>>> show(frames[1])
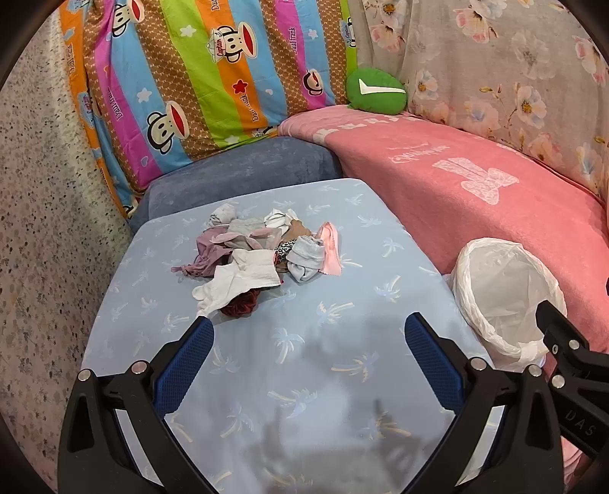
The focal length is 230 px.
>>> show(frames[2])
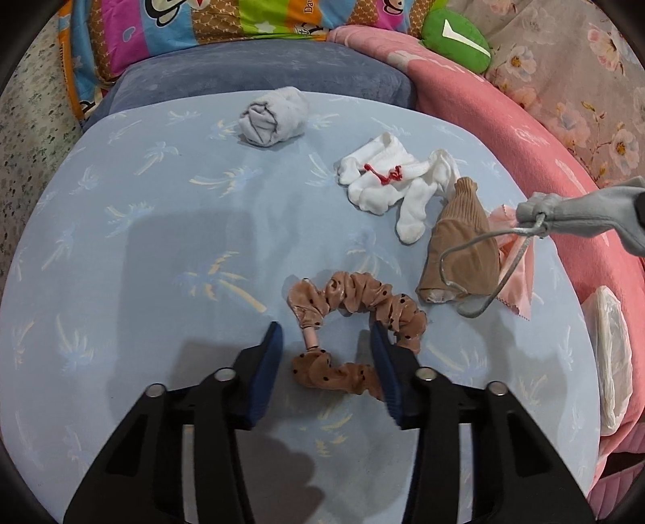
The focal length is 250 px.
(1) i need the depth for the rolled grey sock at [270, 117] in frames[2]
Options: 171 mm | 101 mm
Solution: 171 mm
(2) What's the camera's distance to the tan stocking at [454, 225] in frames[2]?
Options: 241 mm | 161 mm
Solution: 161 mm
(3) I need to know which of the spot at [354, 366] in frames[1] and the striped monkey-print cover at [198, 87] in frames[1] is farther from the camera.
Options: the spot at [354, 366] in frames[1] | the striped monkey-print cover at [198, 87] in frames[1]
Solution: the striped monkey-print cover at [198, 87] in frames[1]
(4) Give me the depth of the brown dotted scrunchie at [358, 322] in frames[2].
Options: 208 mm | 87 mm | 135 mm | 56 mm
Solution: 135 mm
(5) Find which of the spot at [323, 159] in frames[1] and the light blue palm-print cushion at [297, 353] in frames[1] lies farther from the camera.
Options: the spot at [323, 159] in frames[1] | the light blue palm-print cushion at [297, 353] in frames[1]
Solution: the spot at [323, 159] in frames[1]
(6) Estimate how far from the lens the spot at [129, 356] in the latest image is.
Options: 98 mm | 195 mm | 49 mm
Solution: 98 mm
